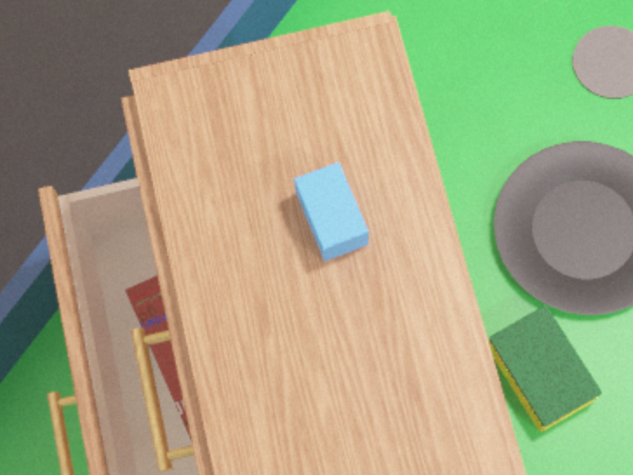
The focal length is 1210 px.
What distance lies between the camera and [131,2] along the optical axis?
2487 millimetres

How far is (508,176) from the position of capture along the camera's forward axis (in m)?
1.340

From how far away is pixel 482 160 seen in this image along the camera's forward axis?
1.348 meters

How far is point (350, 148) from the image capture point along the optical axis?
91.3 cm

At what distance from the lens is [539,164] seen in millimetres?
1330

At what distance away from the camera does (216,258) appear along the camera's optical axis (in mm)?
890

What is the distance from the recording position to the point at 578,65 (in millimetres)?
1375

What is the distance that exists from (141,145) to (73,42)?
5.261ft

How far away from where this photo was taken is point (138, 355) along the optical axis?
0.938m

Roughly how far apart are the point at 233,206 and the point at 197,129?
0.069 metres

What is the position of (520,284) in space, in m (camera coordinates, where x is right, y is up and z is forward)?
(0.219, -0.050, 1.285)

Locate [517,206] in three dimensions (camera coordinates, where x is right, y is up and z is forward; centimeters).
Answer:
(22.0, 3.4, 131.7)
